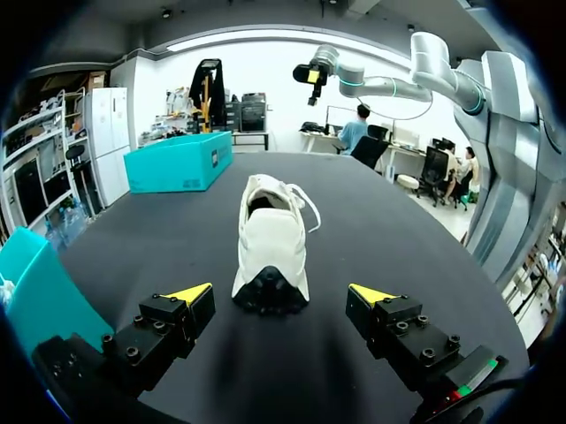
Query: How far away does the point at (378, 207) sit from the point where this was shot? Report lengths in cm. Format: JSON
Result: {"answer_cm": 45.1}
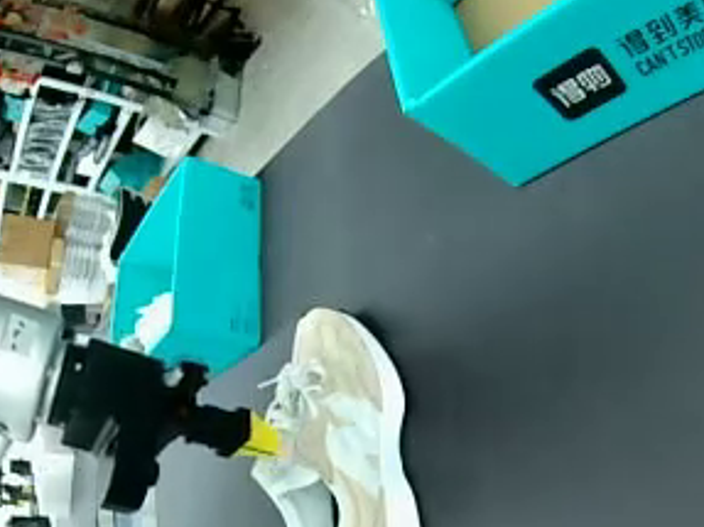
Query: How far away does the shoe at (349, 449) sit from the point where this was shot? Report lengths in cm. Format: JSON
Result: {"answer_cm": 41.8}
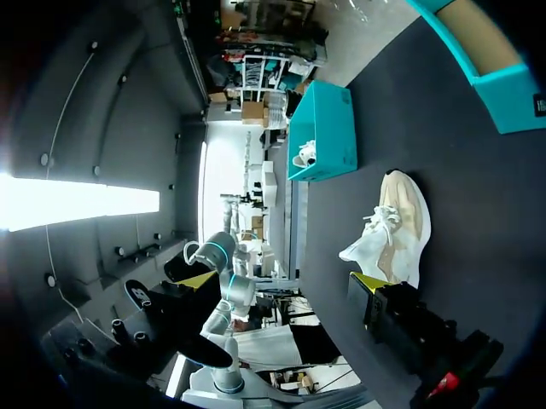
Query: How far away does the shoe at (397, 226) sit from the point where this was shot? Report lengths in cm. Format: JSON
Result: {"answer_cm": 26.0}
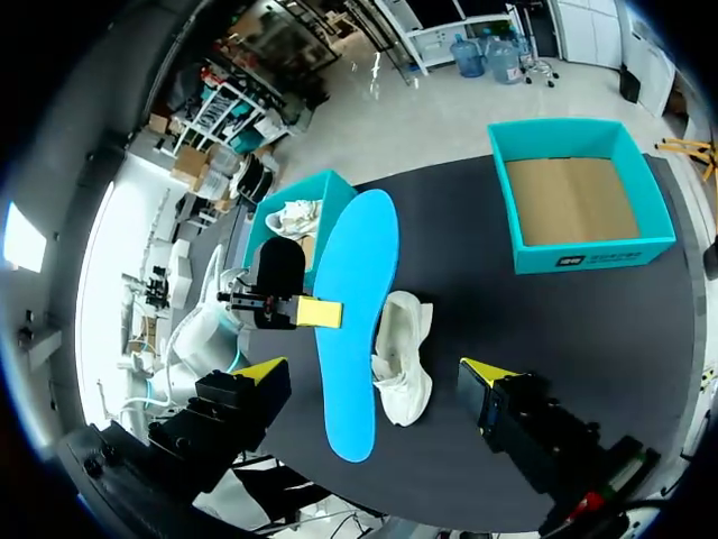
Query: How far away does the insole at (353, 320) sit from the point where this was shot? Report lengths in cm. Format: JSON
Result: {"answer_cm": 19.1}
